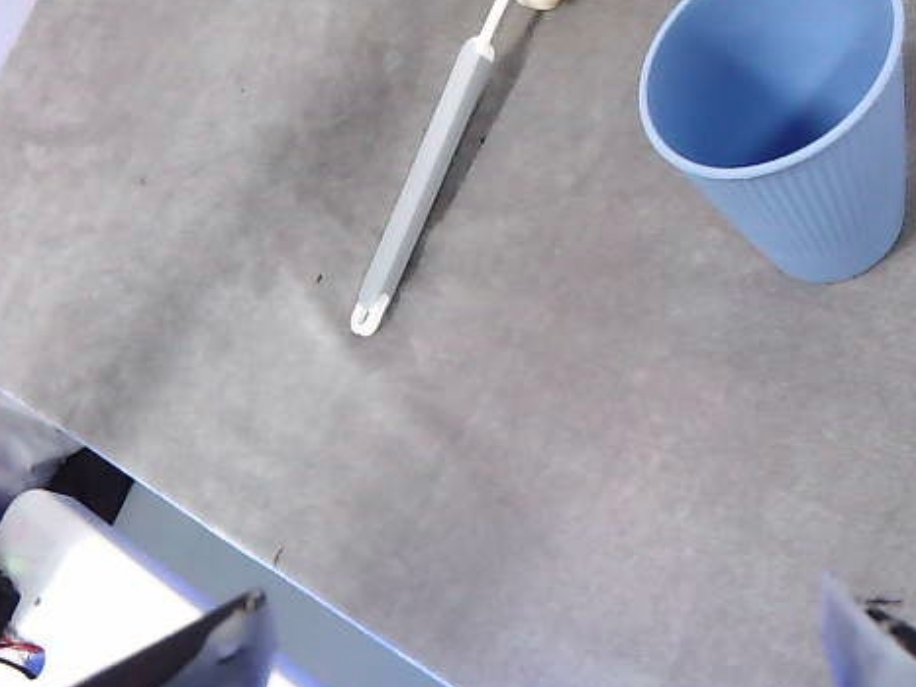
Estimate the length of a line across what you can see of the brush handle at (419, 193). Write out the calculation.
Physical span: about 16.2 cm
Edge pixels: (361, 332), (483, 43)
Apparent span = sqrt((483 - 361)^2 + (332 - 43)^2) = 314 px
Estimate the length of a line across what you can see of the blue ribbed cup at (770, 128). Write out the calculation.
Physical span: about 7.9 cm
Edge pixels: (646, 128), (905, 128)
Apparent span = 905 - 646 = 259 px
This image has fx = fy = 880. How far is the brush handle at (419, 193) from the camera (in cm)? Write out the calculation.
Distance from the camera = focal length * physical span / apparent span = 880 * 16.2 / 314 = 45.4 cm
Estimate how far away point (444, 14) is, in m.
0.508
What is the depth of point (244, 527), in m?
0.477
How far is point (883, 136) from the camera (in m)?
0.266
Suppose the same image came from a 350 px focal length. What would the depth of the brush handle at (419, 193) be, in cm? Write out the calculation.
Distance from the camera = focal length * physical span / apparent span = 350 * 16.2 / 314 = 18.1 cm
